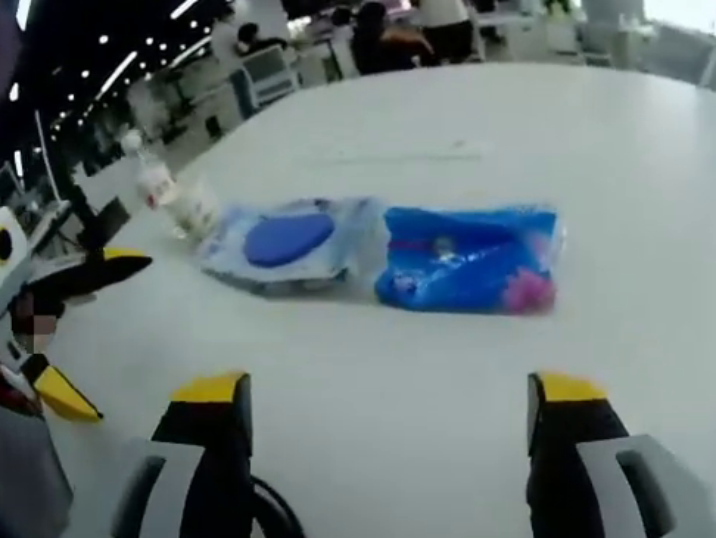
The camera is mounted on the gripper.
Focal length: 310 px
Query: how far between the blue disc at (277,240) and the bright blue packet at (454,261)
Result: 17.3 centimeters
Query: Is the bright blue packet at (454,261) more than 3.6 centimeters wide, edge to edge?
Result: yes
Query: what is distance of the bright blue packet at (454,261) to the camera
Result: 22.2 centimeters
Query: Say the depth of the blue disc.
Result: 29.6 centimeters
